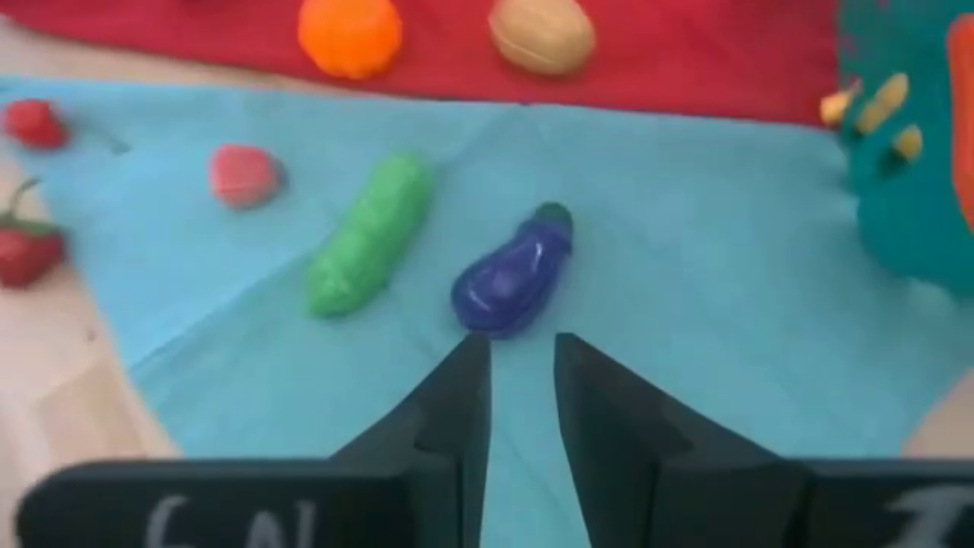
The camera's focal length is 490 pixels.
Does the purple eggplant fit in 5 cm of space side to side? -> yes
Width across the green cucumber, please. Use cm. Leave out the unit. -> 3.2
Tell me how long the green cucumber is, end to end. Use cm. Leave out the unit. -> 8.6
